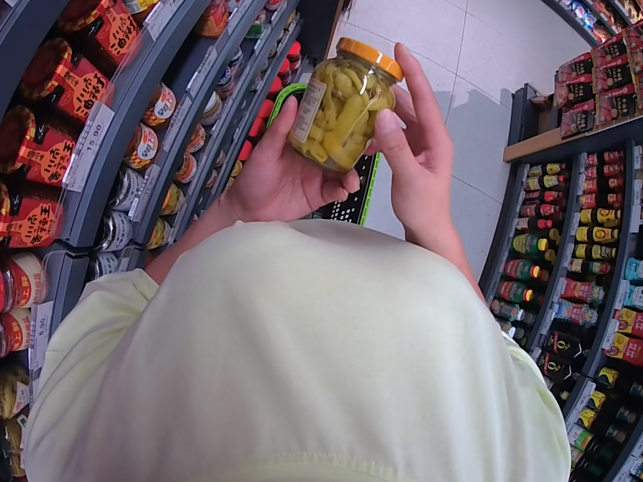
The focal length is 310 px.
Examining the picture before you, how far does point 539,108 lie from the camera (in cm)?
141.8

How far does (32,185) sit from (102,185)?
92 mm

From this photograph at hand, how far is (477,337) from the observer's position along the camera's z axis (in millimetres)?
188

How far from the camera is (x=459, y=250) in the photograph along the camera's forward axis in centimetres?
26.9

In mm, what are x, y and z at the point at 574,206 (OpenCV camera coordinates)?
(1145, -136, 1046)

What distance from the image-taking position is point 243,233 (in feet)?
0.70

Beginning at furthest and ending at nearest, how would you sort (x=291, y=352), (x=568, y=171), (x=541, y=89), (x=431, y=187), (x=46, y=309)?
(x=541, y=89), (x=568, y=171), (x=46, y=309), (x=431, y=187), (x=291, y=352)

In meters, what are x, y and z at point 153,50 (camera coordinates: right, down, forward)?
(-0.199, -0.230, 0.282)

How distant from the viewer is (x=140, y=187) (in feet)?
1.43

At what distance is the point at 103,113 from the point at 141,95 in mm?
55

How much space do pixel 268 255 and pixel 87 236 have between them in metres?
0.26

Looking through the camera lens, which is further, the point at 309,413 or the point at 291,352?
the point at 291,352

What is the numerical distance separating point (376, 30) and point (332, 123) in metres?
1.68

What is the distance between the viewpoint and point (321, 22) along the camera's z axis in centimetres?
116.4

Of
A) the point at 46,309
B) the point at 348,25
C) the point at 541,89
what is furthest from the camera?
the point at 541,89

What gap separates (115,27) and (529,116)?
2.02m

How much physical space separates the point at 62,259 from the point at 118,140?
0.16 m

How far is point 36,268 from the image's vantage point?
0.24 m

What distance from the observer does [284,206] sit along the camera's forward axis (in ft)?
0.93

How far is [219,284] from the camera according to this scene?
183 mm

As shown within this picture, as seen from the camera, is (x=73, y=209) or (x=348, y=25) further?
(x=348, y=25)

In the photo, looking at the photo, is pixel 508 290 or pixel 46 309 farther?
pixel 508 290

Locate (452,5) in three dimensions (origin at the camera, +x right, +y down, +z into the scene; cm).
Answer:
(97.3, -164.2, 158.5)
